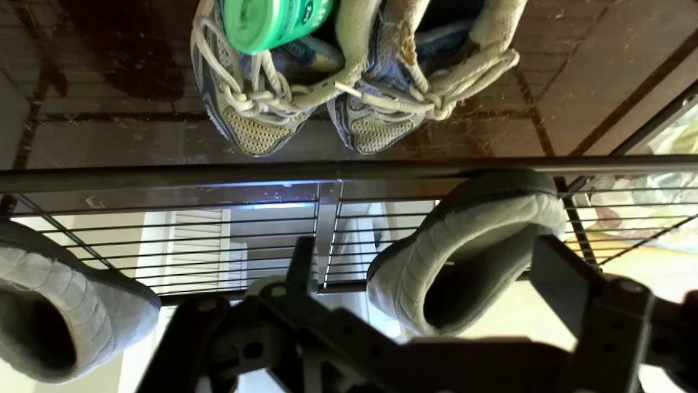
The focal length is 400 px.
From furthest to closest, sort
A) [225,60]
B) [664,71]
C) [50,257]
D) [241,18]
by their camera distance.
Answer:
[664,71]
[50,257]
[225,60]
[241,18]

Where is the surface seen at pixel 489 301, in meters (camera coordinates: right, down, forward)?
(0.117, 0.087, 0.333)

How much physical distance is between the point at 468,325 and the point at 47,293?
320 mm

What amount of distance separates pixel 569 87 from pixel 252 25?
389mm

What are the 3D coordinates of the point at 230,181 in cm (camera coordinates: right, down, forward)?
(-7.5, -0.9, 25.4)

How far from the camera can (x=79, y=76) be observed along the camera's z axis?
14.06 inches

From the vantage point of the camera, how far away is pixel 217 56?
0.230m

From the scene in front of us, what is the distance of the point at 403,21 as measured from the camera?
9.28 inches

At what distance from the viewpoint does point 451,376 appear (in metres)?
0.077

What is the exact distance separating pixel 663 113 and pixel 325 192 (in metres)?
0.463

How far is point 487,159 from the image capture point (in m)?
0.279

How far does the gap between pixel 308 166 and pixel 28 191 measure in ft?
0.543

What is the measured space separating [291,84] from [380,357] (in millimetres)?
217

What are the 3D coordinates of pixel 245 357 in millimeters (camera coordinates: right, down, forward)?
(-29, 45, 112)

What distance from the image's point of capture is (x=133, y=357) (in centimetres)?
120.9

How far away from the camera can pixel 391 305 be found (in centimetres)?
37.0

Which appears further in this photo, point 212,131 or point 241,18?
point 212,131

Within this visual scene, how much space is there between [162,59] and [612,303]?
0.367 meters

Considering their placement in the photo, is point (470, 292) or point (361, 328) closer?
point (361, 328)

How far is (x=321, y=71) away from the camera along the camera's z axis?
0.870 feet

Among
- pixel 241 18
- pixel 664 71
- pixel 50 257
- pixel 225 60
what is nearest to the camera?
pixel 241 18

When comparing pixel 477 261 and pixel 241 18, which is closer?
pixel 241 18

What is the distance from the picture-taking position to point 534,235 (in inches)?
11.57
